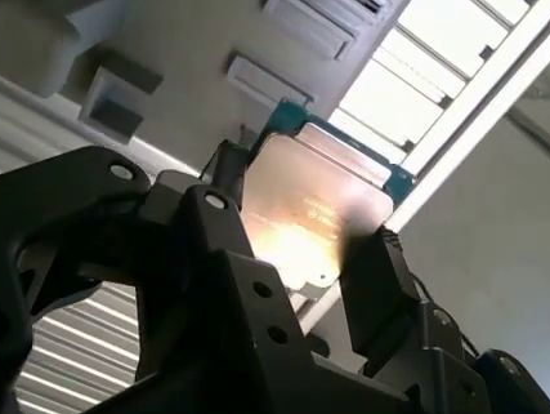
From the camera, how far is the cpu at (308, 194)? roughly 14.0 centimetres
Which sits closer to the camera, the surface at (417, 84) or the surface at (113, 76), in this frame? the surface at (113, 76)
How far is the surface at (156, 343) from where the picture was taken? roughly 9.3 centimetres
Q: distance between the surface at (417, 84) and the cpu at (308, 194)? roughly 23.7 centimetres
